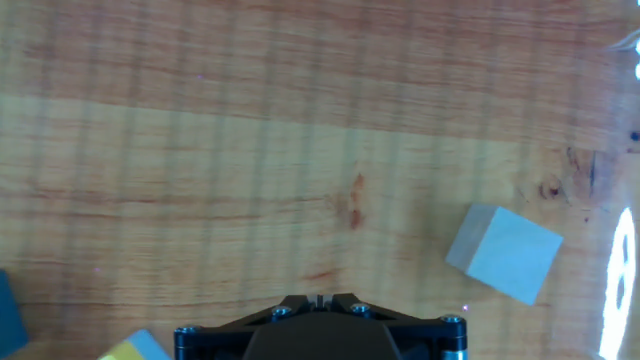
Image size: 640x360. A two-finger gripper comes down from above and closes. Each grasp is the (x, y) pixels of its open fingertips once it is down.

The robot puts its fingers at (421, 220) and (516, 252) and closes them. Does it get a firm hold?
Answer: No

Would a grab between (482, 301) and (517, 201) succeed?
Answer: Yes

